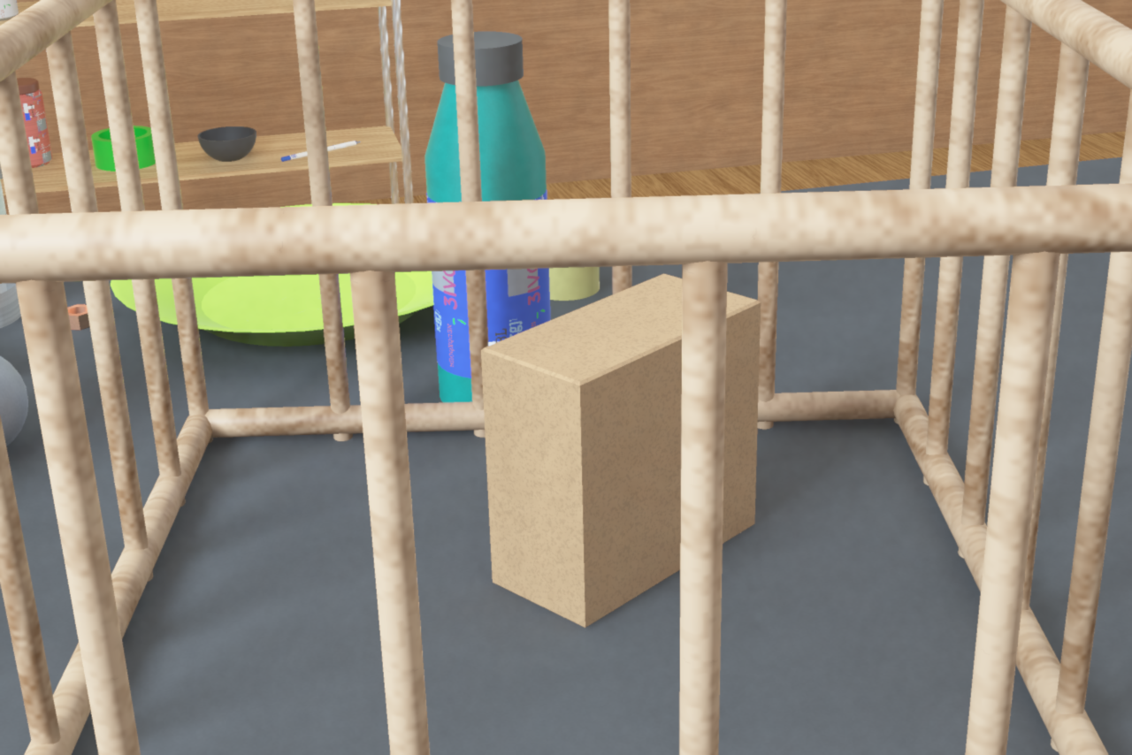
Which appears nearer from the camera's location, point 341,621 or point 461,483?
point 341,621

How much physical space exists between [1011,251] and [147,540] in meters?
0.319

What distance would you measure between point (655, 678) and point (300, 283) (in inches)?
13.49

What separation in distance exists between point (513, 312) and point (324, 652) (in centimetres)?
17.0

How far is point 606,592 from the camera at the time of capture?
0.455 m

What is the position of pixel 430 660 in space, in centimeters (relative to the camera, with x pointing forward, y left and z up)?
(44.0, 3.8, -8.0)

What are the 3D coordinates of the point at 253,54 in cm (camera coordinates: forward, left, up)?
(378.0, 75.4, 78.0)

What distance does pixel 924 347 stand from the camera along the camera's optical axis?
0.637 m

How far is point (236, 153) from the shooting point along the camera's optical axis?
8.155ft

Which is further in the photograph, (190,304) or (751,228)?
(190,304)

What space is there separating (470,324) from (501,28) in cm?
344.7

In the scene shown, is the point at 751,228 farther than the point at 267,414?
No

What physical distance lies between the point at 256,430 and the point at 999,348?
264 mm

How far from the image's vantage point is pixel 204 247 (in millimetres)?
235

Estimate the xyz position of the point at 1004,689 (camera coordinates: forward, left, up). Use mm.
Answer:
(271, -76, -54)

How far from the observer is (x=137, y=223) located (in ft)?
0.773

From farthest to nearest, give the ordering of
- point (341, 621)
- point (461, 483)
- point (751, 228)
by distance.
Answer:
point (461, 483) → point (341, 621) → point (751, 228)

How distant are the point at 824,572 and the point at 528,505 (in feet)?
0.316

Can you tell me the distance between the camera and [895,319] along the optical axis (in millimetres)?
666

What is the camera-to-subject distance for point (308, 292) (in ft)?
2.305

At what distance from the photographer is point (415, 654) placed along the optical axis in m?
0.267

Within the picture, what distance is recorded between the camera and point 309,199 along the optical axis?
3950mm

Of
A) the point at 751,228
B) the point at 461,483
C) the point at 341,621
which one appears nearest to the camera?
the point at 751,228
